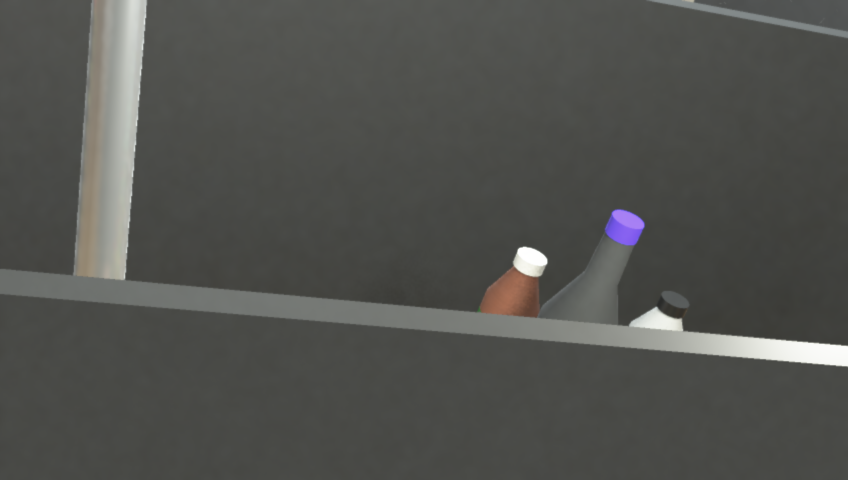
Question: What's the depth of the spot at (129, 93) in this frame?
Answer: The camera is separated from the spot at (129, 93) by 1.54 m.

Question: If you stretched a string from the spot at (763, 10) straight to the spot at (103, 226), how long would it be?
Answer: Going straight from the spot at (763, 10) to the spot at (103, 226) covers 4.02 m.

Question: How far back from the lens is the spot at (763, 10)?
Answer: The distance from the camera to the spot at (763, 10) is 5.38 m.

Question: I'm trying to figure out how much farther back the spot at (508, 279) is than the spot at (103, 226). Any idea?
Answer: The difference in camera distance, the spot at (508, 279) minus the spot at (103, 226), is 0.32 m.

